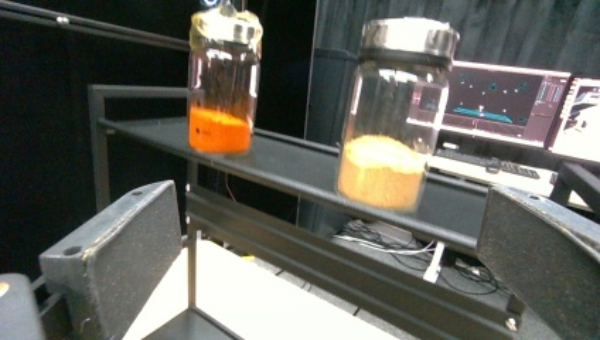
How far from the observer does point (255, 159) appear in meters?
0.259

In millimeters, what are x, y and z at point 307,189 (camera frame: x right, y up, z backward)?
(5, -12, -193)

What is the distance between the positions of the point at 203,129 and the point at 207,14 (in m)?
0.088

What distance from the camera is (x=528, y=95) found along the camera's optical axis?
167.1 centimetres

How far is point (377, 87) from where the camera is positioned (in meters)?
0.172

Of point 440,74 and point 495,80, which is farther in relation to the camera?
point 495,80

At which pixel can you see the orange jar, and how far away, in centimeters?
(221, 85), 24.2 centimeters

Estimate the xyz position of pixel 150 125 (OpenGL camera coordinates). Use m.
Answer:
(-0.156, 0.047, -0.322)

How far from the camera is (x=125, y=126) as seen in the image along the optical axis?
0.300m

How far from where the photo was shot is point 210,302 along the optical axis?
1.566 ft

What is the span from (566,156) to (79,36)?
2.207 m

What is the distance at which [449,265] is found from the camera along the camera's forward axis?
207.9 centimetres

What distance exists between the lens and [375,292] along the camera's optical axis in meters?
0.276

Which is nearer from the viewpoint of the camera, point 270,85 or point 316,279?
point 316,279

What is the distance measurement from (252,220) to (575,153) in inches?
75.88

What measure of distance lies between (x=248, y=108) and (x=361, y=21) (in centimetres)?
232.9

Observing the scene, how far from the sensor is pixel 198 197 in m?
0.375

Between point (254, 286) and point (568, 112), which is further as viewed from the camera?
point (568, 112)
